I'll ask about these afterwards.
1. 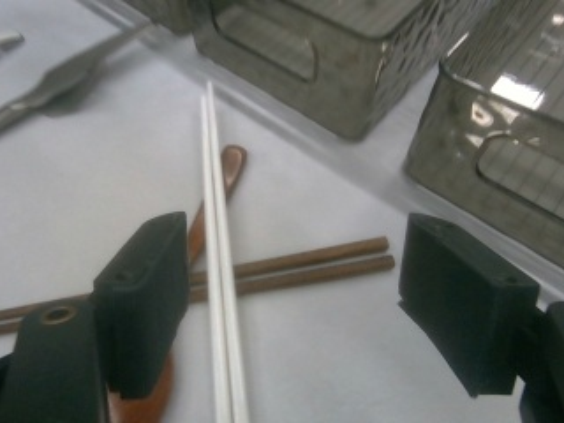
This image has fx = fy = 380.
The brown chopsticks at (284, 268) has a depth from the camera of 20.4 cm.
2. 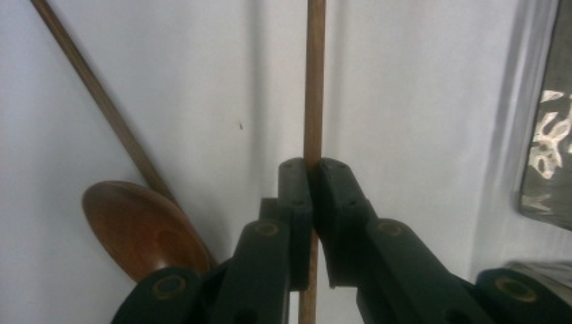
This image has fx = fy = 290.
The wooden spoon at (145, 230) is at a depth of 11.6 cm.
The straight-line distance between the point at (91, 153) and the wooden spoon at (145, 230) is 4.3 cm.
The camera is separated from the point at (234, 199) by 14.1 cm.
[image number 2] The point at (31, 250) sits 12.7 cm from the camera.
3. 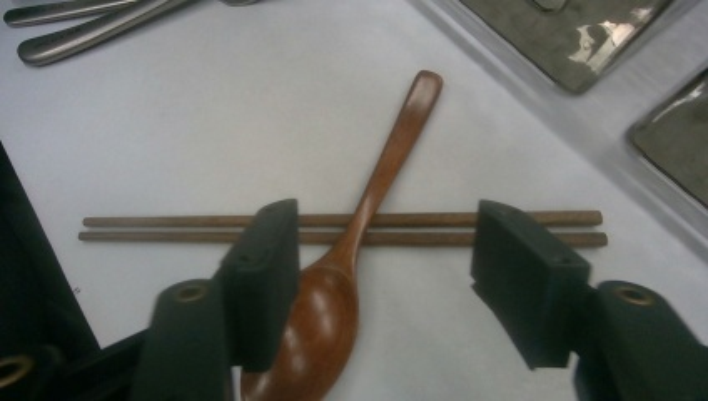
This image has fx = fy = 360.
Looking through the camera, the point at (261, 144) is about 19.4 cm away.
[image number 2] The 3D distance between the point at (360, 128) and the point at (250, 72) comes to 6.1 cm.
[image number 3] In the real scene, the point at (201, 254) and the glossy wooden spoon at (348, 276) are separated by 7.4 cm, point to point.
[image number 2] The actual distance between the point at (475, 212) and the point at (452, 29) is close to 10.3 cm.
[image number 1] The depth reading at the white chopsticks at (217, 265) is 20.8 cm.
